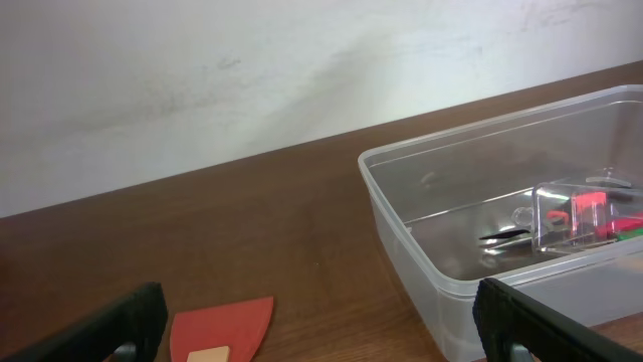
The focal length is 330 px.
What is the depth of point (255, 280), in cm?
34.3
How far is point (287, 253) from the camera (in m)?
0.37
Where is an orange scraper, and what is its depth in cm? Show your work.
Position in the image: (228, 326)
Opposite edges: (170, 344), (267, 327)
Span in the image = sqrt((267 - 170)**2 + (344 - 327)**2) = 98 px
Actual span ~ 8.4 cm
Distance from the camera = focal length * actual span / span in the image = 330 * 8.4 / 98 = 28.3 cm
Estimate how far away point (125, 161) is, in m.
0.58
